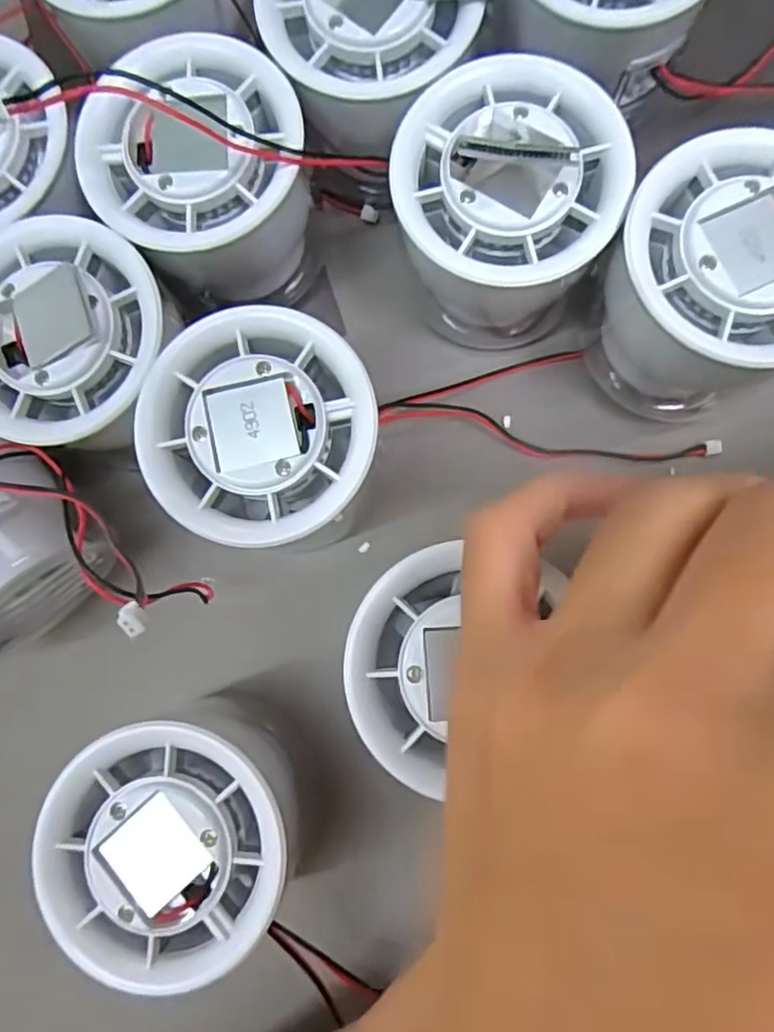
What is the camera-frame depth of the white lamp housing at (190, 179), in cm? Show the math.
Opposite edges: (192, 32), (194, 293)
True span across the line of sight ≈ 7.4 cm
Apparent span = √((194 − 192)² + (293 − 32)²) = 261 px
Focal length ≈ 650 px
Distance from the camera = focal length × true span / apparent span = 650 × 7.4 / 261 = 18.4 cm
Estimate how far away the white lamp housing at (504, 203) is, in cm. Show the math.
Opposite edges: (511, 53), (511, 346)
True span across the line of sight ≈ 8.2 cm
Apparent span = 346 − 53 = 293 px
Distance from the camera = focal length × true span / apparent span = 650 × 8.2 / 293 = 18.2 cm
